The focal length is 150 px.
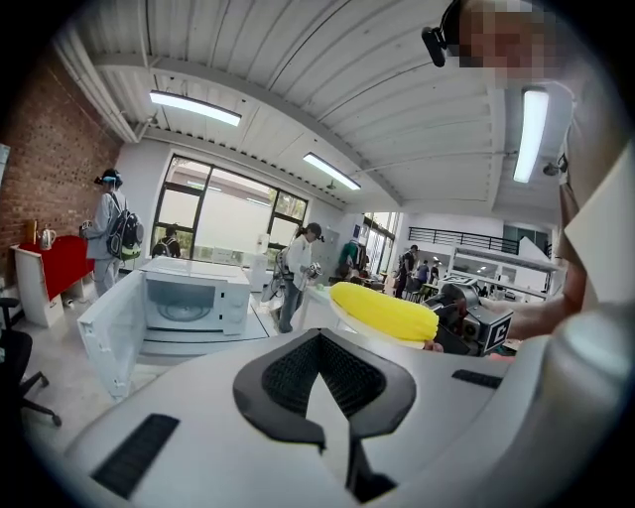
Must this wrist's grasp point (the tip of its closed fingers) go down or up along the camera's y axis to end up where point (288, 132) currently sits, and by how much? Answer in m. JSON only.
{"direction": "up", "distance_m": 1.962}

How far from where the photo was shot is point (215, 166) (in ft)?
8.876

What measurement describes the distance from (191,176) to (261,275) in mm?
2732

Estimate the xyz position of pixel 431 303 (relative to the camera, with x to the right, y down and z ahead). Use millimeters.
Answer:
(201, 84, 222)

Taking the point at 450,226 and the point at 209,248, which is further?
the point at 450,226

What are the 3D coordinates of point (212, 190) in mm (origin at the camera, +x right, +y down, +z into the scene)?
(-2332, -1451, 2805)

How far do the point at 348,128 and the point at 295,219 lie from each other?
9.192 ft

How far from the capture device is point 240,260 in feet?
11.345

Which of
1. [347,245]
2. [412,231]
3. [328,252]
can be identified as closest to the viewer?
[328,252]

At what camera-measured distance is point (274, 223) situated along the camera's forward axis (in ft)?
12.592

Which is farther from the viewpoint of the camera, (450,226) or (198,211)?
(450,226)

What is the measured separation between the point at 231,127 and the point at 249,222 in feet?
6.858

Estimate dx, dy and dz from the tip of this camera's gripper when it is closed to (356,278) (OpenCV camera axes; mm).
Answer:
(1194, 636, 4353)

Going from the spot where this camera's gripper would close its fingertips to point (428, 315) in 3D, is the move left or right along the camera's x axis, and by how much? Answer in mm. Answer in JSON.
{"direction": "right", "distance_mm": 130}

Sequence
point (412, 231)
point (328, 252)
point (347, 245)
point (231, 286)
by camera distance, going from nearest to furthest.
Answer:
point (231, 286), point (328, 252), point (347, 245), point (412, 231)

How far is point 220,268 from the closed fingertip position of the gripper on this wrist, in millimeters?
772

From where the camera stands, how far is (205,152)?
2.323 m

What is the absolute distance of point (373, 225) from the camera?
5.344 meters

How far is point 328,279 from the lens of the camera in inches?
172.08

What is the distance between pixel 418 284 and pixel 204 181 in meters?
6.226

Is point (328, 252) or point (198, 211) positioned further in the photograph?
point (328, 252)

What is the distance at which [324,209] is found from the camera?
431.0 centimetres

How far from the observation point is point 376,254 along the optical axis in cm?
559.9

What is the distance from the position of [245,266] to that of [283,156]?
268.4cm

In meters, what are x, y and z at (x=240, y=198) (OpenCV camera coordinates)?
(-1.814, -1.349, 3.204)

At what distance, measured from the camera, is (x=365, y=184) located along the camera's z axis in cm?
308.1

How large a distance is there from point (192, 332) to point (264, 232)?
344.7cm
